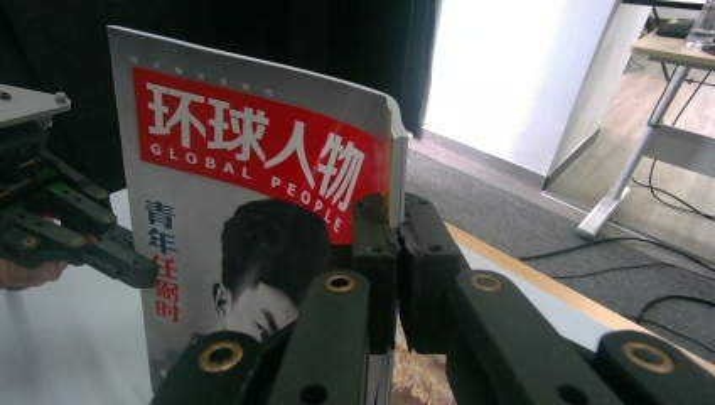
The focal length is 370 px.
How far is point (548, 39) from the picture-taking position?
149.1 cm

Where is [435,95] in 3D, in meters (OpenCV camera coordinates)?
(0.423, -0.569, 1.958)

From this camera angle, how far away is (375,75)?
1.71 meters

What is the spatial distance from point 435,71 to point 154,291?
189.8cm

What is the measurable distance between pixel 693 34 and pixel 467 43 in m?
0.81

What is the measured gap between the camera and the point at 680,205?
67.20 inches

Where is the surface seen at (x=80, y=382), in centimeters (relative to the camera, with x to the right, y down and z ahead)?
(-25.4, 16.6, 33.4)

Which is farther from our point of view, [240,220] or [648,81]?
[648,81]

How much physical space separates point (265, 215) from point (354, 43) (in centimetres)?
168.0

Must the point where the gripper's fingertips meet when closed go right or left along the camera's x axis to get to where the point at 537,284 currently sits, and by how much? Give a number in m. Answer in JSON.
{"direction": "right", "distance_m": 0.218}

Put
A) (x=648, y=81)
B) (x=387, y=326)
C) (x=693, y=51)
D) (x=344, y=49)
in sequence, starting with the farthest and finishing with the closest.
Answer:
(x=648, y=81) → (x=344, y=49) → (x=693, y=51) → (x=387, y=326)

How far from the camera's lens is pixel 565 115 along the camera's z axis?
1.57 meters

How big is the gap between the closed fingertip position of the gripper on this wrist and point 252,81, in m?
0.07

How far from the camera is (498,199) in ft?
5.57

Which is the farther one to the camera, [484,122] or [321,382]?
[484,122]

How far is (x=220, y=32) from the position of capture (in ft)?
4.21

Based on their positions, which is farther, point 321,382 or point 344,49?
point 344,49

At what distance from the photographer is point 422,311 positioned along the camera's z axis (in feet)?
0.25

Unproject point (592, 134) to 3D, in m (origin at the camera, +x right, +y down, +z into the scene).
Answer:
(1.341, -0.384, 2.069)

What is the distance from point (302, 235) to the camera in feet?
0.54

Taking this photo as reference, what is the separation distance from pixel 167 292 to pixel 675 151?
74.52 inches

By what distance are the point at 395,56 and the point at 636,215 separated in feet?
4.24

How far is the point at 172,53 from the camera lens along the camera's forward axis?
0.15 meters

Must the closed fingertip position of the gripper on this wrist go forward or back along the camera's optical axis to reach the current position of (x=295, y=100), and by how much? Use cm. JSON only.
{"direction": "forward", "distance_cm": 2.0}

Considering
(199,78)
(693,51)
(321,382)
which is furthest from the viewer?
(693,51)

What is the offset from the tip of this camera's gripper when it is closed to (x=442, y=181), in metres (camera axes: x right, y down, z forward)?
(0.414, -0.107, 1.695)

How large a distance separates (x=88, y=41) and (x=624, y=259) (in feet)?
6.28
